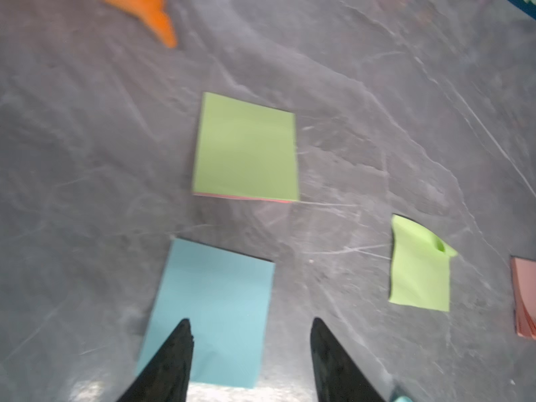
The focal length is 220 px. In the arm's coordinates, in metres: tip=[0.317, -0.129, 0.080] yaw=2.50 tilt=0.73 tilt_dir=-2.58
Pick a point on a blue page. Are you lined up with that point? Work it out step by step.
Blue page: at (215, 283)
Where the gripper would land if lowered vertically: (226, 299)
Error right in the picture ≈ -0.007 m
Error up in the picture ≈ 0.010 m
Picture right, in the arm's axes = (cos(yaw), sin(yaw)) = (cos(2.50), sin(2.50)) = (-0.801, 0.598)
Picture up, in the arm's axes = (-sin(yaw), cos(yaw)) = (-0.598, -0.801)
Move = error right × picture right + error up × picture up = -0.007 × (-0.801, 0.598) + 0.010 × (-0.598, -0.801) = (0.000, -0.012) m
New position = tip + move = (0.317, -0.129) + (0.000, -0.012) = (0.317, -0.141) m
Distance to move = √(0.000² + (-0.012)²) = 0.012 m
Lined up (within 0.02 m)? 0.012 < 0.02, so yes
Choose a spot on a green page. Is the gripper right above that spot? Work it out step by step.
Green page: at (247, 155)
Where the gripper would land if lowered vertically: (226, 299)
Error right in the picture ≈ 0.013 m
Error up in the picture ≈ 0.097 m
Picture right, in the arm's axes = (cos(yaw), sin(yaw)) = (cos(2.50), sin(2.50)) = (-0.801, 0.598)
Picture up, in the arm's axes = (-sin(yaw), cos(yaw)) = (-0.598, -0.801)
Move = error right × picture right + error up × picture up = 0.013 × (-0.801, 0.598) + 0.097 × (-0.598, -0.801) = (-0.068, -0.070) m
New position = tip + move = (0.317, -0.129) + (-0.068, -0.070) = (0.249, -0.199) m
Distance to move = √((-0.068)² + (-0.070)²) = 0.098 m
Lined up (within 0.02 m)? 0.098 ≥ 0.02, so no
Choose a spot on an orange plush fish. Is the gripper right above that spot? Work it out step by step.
Orange plush fish: at (157, 17)
Where the gripper would land if lowered vertically: (226, 299)
Error right in the picture ≈ -0.053 m
Error up in the picture ≈ 0.166 m
Picture right, in the arm's axes = (cos(yaw), sin(yaw)) = (cos(2.50), sin(2.50)) = (-0.801, 0.598)
Picture up, in the arm's axes = (-sin(yaw), cos(yaw)) = (-0.598, -0.801)
Move = error right × picture right + error up × picture up = -0.053 × (-0.801, 0.598) + 0.166 × (-0.598, -0.801) = (-0.057, -0.165) m
New position = tip + move = (0.317, -0.129) + (-0.057, -0.165) = (0.260, -0.294) m
Distance to move = √((-0.057)² + (-0.165)²) = 0.175 m
Lined up (within 0.02 m)? 0.175 ≥ 0.02, so no
